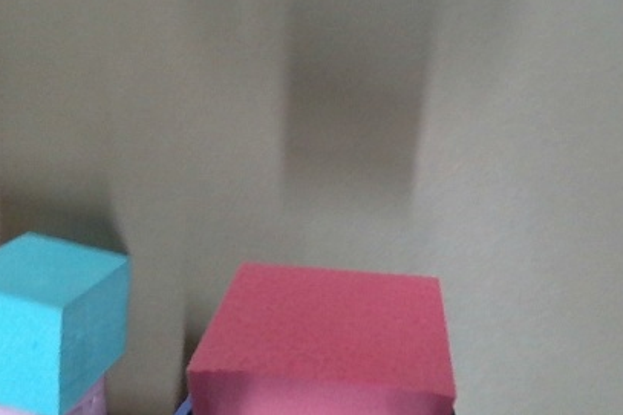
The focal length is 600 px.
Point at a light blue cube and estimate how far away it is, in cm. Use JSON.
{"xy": [32, 313], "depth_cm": 25.6}
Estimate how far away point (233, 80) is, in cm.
27.7
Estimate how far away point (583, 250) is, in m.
0.282
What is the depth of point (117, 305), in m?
0.308
